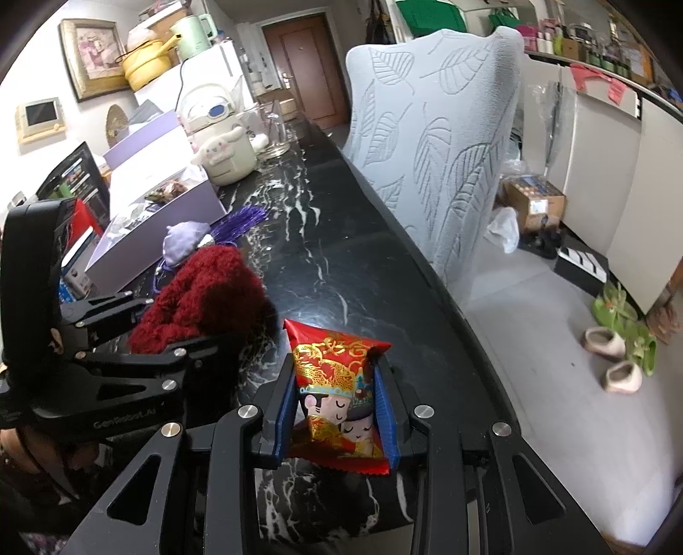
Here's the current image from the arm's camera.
Input: farther from camera: the spot at (471, 324) or the spot at (418, 307)?
Output: The spot at (471, 324).
Input: Now find how far the spot at (418, 307) is from the spot at (187, 439). Use cm.
Output: 14.2 centimetres.
Input: Is the gap between the camera and the spot at (173, 300) smaller than 8 centimetres? Yes or no?
Output: No.
Input: how far is it the spot at (401, 504) to the spot at (173, 300)
Use cm.
Output: 17.2 centimetres.
Input: At what distance from the camera does the spot at (187, 439) appear? Use cm.
Output: 6.4 centimetres.
Input: Not the pixel distance, the real one: how far is the spot at (379, 232) from the spot at (471, 324)? Use cm.
Output: 86.7 centimetres.
